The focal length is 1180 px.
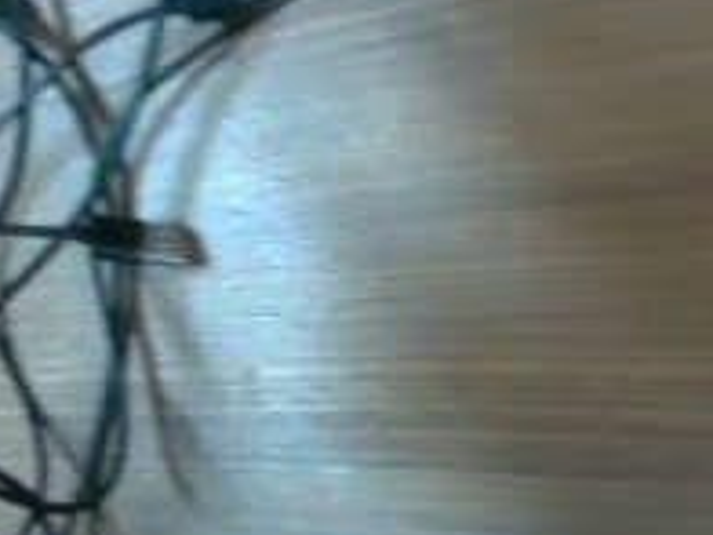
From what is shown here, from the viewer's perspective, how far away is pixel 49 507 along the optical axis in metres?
0.38

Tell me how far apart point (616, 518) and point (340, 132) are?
0.13m

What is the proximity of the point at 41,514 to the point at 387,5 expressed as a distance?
19.7 cm

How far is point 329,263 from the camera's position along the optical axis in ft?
1.09

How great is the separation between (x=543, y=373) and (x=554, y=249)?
3.1 centimetres

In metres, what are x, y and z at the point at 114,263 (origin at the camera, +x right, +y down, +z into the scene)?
(-0.077, -0.001, 0.367)

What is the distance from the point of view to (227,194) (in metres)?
0.35

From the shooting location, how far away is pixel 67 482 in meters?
0.38

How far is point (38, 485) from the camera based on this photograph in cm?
38.1

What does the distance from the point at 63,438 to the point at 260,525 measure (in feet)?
0.26

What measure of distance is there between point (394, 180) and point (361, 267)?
2.6 centimetres

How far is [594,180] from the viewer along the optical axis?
29.7 cm

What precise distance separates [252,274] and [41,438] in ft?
0.32

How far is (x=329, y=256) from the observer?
0.33 meters

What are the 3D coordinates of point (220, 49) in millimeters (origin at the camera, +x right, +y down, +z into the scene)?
(-41, -65, 351)

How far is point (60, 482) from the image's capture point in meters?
0.38

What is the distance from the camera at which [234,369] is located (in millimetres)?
345

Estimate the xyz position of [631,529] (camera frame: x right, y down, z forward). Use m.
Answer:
(0.066, 0.064, 0.290)
